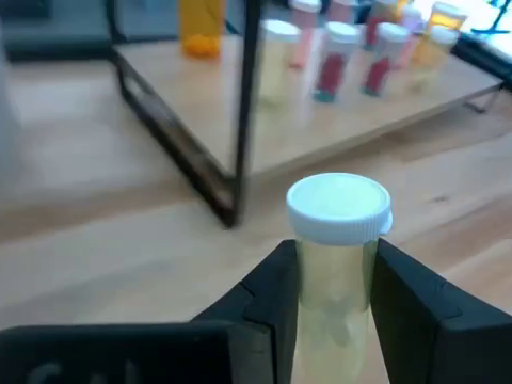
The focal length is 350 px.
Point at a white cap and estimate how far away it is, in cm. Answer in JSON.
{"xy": [338, 202], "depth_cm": 8.4}
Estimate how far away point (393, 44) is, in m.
0.317
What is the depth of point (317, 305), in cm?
9.8
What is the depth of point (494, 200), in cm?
34.6
